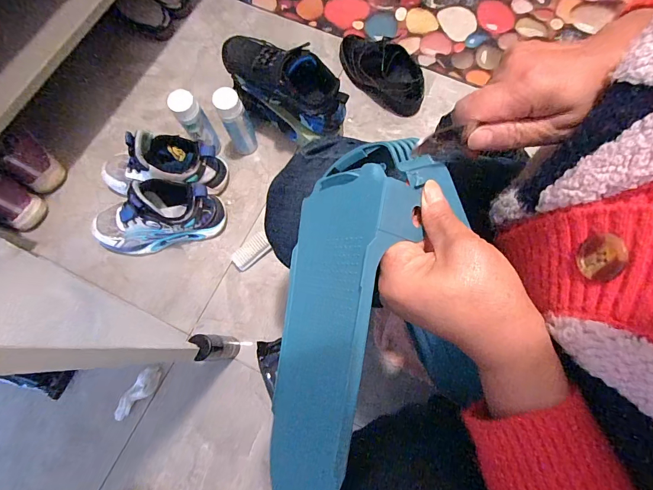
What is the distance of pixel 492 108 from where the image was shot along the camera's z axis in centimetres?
22.3

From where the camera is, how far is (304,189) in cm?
32.1

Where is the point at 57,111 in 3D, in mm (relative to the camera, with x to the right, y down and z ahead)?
(-548, -272, 732)

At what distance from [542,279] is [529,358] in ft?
0.18

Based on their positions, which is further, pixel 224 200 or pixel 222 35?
pixel 222 35

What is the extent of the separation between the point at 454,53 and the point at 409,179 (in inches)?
29.08

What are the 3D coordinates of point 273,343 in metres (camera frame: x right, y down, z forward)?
(-0.093, 0.174, 0.615)

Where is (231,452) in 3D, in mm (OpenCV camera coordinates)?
(-163, 358, 595)

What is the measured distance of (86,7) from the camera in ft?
2.09

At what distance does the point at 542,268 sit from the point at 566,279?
0.061 feet

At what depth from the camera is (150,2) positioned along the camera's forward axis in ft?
2.69

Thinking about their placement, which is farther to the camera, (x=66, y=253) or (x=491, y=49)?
(x=491, y=49)

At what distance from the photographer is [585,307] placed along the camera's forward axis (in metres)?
0.18

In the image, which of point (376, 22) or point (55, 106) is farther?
point (376, 22)

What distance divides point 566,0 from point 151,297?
1142 mm

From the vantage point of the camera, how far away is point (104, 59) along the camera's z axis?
78.4 centimetres

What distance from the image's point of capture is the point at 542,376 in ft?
0.58

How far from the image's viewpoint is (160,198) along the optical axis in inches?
26.80

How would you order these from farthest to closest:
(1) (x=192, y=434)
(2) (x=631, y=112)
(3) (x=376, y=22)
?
(3) (x=376, y=22) > (1) (x=192, y=434) > (2) (x=631, y=112)

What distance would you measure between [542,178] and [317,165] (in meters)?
0.18

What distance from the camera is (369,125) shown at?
0.77 m

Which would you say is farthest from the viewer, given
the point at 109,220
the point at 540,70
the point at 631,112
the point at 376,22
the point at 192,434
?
the point at 376,22

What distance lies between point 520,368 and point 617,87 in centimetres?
16.5
